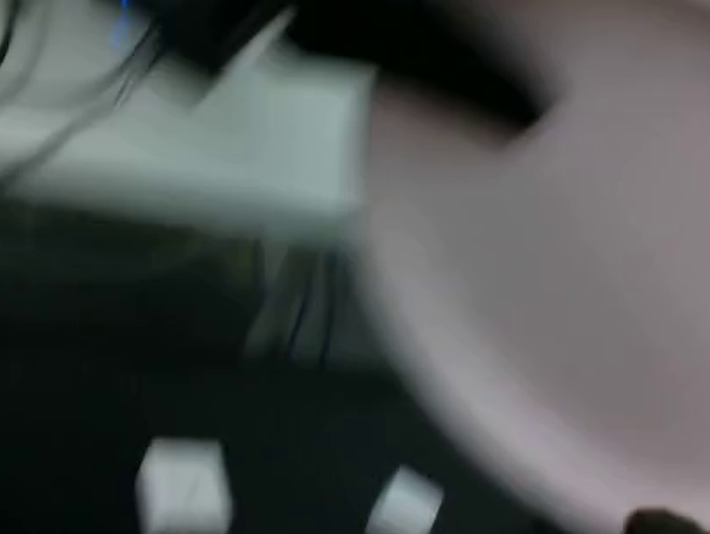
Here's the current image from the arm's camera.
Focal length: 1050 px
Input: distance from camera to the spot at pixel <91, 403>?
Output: Approx. 65.9 centimeters.
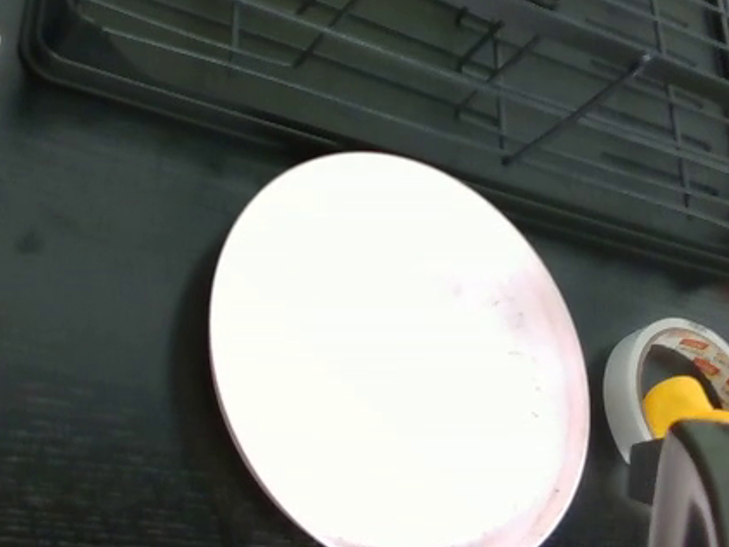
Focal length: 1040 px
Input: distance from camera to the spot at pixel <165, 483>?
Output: Approx. 40.6 centimeters.
